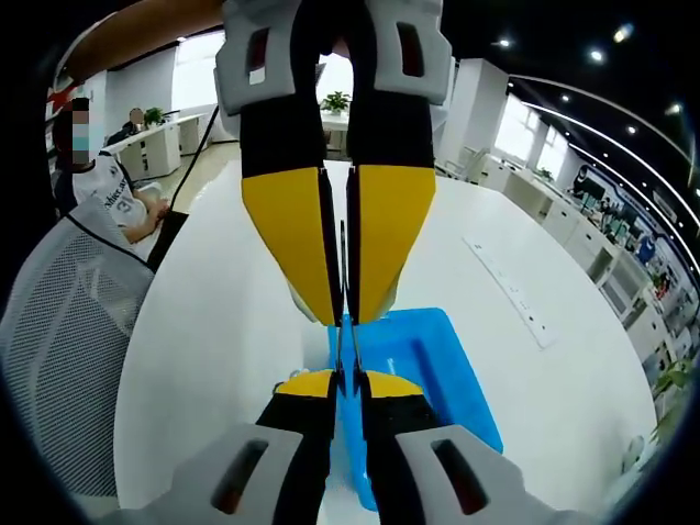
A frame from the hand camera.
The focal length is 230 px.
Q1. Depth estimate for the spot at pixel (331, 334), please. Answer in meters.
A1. 0.190 meters

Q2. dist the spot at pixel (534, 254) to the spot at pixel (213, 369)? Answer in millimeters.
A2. 738 millimeters

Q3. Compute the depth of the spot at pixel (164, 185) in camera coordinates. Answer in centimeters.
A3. 217.6 centimeters

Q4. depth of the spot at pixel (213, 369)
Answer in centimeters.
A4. 18.5 centimeters

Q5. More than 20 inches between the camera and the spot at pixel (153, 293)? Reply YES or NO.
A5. NO

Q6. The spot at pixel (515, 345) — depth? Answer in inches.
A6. 10.3 inches

